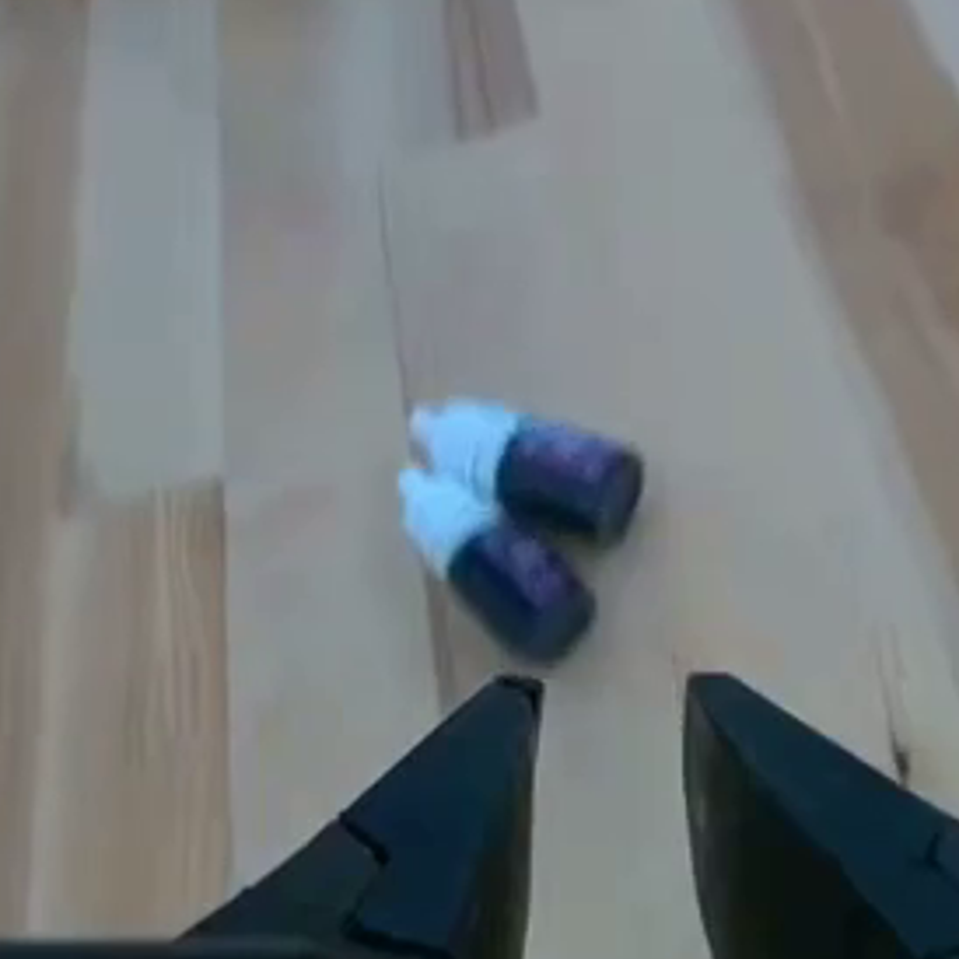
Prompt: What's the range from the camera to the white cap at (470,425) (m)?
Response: 0.223 m

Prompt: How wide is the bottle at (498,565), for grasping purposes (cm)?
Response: 1.6 cm

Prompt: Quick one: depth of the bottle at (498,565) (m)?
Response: 0.206 m

